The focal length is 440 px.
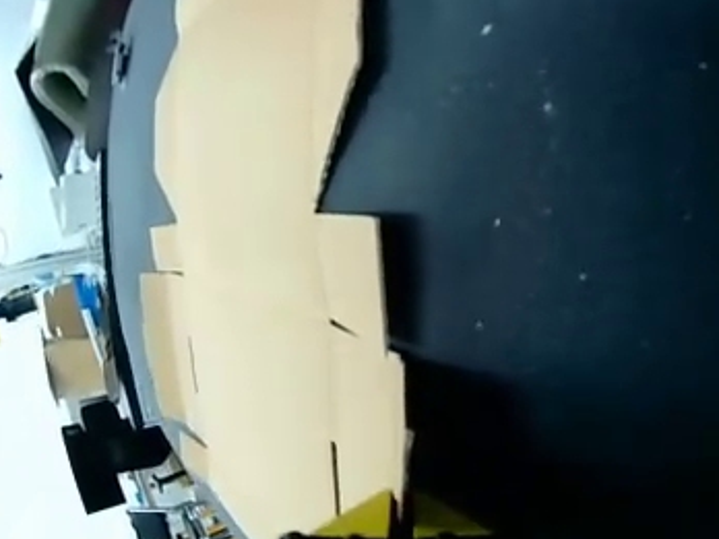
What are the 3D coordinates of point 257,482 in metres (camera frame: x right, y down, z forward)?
(-0.063, 0.123, 0.229)

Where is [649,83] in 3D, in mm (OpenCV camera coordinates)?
(50, -35, 59)

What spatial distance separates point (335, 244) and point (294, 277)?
3.2 cm

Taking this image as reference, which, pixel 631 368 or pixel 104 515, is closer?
pixel 631 368

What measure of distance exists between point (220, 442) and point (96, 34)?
6.582 ft

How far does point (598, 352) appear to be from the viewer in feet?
0.240

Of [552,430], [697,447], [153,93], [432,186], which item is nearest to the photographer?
[697,447]

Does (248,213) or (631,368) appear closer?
(631,368)

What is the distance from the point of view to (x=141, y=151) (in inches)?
16.29

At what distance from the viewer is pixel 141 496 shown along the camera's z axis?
97.81 inches

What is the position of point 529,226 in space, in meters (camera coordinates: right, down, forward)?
(0.035, -0.010, 0.084)

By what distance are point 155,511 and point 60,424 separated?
1574mm

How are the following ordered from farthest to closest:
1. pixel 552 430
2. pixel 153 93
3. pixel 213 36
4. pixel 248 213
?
pixel 153 93 > pixel 213 36 > pixel 248 213 > pixel 552 430

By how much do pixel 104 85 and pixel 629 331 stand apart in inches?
84.65

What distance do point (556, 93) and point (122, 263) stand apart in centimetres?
66.7

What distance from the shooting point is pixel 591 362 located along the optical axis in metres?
0.074

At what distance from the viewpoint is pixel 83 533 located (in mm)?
2352

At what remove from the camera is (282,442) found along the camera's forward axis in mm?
191

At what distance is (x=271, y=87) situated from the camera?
0.163 metres

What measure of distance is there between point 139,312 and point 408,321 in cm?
50.5

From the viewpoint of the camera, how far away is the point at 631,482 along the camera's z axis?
0.066 meters

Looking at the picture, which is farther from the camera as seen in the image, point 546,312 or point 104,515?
point 104,515

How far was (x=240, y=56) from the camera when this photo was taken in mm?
187
